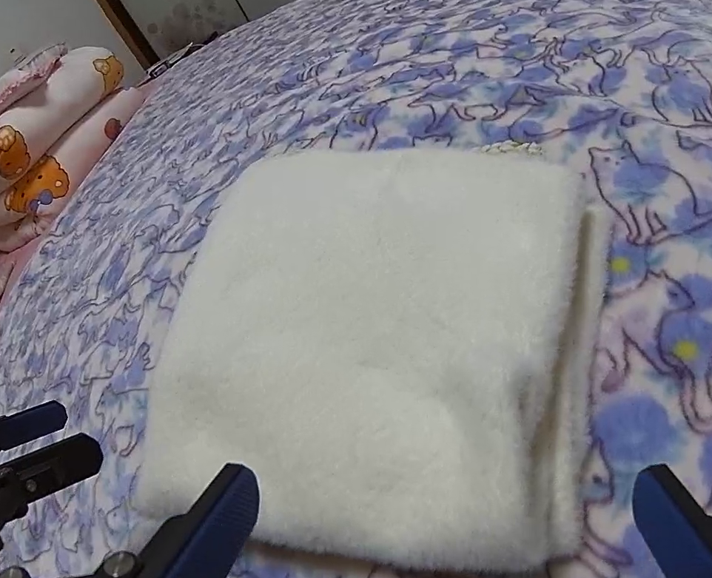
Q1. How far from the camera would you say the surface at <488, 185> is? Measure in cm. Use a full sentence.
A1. Looking through the camera, the surface at <488, 185> is about 28.2 centimeters away.

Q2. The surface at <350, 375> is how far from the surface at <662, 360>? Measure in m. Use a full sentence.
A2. Taking depth into account, the surface at <662, 360> and the surface at <350, 375> are 0.173 meters apart.

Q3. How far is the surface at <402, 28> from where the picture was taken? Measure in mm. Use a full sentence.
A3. The distance from the camera to the surface at <402, 28> is 671 millimeters.

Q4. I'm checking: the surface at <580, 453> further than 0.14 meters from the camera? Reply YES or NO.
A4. YES

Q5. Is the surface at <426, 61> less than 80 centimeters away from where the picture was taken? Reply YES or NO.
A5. YES

